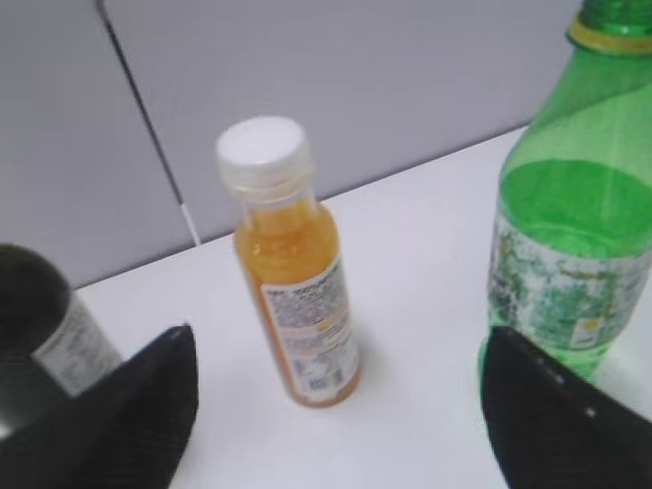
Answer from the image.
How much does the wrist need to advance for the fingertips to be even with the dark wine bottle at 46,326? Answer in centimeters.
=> 7.8 centimetres
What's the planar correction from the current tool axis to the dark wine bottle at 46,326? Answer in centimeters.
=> left by 11.8 centimetres / down by 3.7 centimetres
